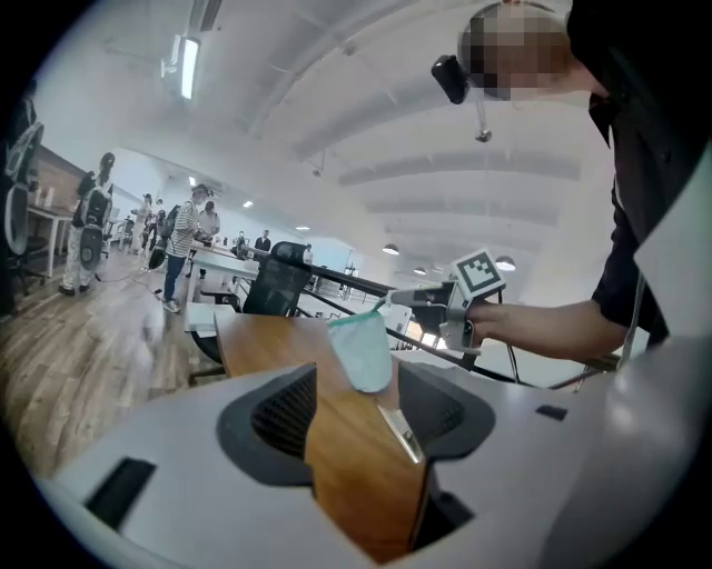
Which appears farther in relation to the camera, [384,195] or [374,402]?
[384,195]

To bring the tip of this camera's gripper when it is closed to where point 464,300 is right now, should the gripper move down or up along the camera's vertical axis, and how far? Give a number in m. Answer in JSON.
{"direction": "up", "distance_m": 0.025}

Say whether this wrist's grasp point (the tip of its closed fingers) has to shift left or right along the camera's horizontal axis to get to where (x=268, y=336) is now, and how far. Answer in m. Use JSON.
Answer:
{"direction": "left", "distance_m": 0.300}

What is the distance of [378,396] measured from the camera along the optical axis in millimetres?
373

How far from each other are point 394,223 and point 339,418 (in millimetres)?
5814

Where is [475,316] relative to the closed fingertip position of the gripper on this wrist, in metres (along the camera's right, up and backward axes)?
(0.172, 0.001, -0.107)

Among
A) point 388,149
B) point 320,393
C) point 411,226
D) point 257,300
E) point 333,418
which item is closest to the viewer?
point 333,418

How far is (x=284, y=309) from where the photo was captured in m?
1.114

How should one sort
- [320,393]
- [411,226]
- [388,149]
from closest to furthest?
[320,393] < [388,149] < [411,226]

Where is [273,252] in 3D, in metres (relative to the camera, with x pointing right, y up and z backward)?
(-0.662, 0.231, -1.249)

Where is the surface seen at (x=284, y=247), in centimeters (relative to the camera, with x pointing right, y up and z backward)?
(-56.3, 27.0, -124.2)

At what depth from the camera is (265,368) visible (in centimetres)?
34.4

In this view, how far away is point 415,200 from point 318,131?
2.919m

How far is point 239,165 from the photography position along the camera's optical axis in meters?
2.612

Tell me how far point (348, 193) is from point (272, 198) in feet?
7.642

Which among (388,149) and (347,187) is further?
(347,187)

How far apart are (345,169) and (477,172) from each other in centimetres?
302.9

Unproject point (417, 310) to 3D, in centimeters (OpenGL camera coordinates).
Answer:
(11.1, -5.3, -28.8)

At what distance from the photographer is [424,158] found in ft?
8.958

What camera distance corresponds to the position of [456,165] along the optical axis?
248.1cm

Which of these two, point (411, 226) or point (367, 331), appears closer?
point (367, 331)

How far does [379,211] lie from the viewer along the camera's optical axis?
501.1cm

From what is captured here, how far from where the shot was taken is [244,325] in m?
0.512

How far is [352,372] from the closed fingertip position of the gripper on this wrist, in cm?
31.0

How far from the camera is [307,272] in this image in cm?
116.5

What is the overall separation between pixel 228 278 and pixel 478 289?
4405 millimetres

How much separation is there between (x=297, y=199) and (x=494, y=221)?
4.943 m
